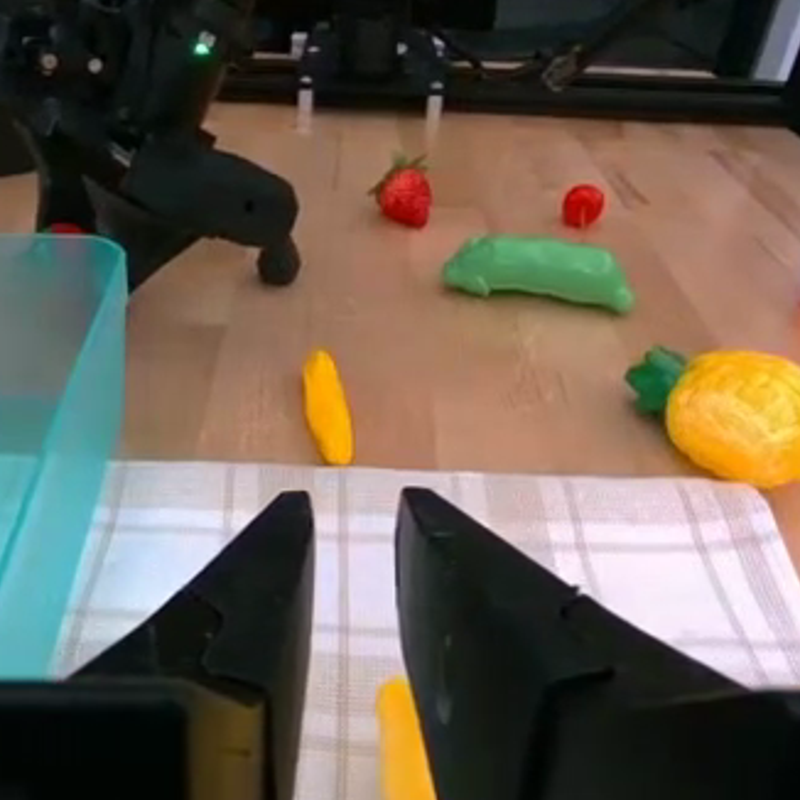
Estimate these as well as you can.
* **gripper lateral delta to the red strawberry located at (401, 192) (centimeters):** right by 5.8
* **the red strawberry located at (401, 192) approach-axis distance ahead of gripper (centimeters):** 39.2
